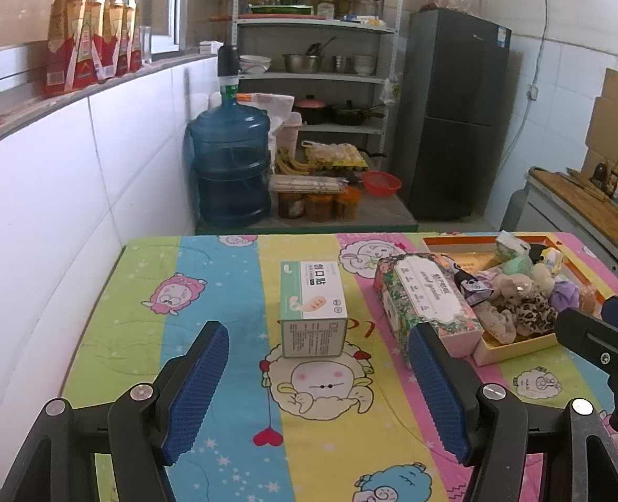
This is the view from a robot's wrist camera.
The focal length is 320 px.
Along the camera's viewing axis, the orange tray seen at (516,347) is 0.314 meters out.
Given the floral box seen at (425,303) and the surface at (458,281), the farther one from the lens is the surface at (458,281).
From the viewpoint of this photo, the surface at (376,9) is 1.739 meters away.
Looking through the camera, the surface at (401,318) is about 0.339 meters away.
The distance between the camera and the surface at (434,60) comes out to 1.573 meters.
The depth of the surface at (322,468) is 0.241 meters.
